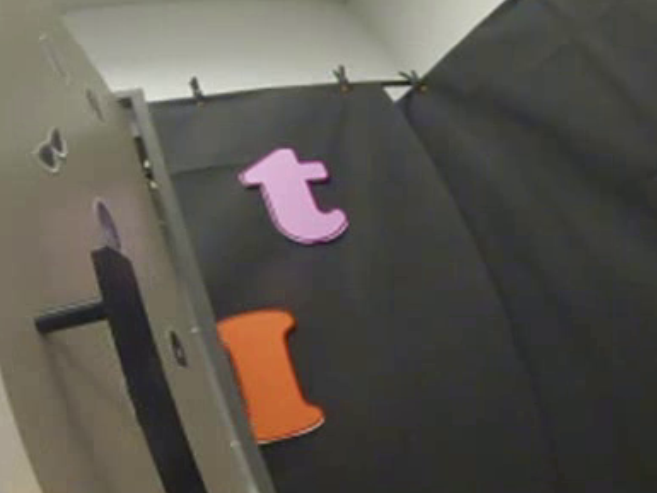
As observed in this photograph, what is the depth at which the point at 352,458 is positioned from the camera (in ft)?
3.179

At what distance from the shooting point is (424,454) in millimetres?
999

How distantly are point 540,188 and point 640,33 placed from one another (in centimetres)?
43.4

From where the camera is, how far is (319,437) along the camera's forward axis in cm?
97.2

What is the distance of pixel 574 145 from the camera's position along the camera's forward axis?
1000 millimetres

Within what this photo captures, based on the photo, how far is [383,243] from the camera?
1.181 m

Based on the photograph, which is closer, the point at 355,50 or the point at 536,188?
the point at 536,188

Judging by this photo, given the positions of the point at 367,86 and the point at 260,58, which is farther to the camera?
the point at 260,58

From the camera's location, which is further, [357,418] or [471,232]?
[471,232]

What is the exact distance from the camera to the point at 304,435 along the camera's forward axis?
96.5 cm

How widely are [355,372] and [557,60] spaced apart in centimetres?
83.6

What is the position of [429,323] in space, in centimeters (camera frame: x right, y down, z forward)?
(21.4, 17.7, 111.7)

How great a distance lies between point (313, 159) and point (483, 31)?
1.788 feet

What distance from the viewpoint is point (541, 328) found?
1090 millimetres

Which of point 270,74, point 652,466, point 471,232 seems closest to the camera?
point 652,466

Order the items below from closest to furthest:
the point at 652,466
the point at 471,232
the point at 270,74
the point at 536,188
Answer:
the point at 652,466, the point at 536,188, the point at 471,232, the point at 270,74

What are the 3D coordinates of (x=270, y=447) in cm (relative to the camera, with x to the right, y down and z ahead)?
(-10.0, 42.3, 94.3)

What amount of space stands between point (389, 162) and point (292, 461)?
0.787 m

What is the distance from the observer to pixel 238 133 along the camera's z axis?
1.233 metres

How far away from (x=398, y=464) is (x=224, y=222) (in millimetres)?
659

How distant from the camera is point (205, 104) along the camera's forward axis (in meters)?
1.260

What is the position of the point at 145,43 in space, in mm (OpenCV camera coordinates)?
(-694, -960, 1990)

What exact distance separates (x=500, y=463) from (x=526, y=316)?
0.356 metres
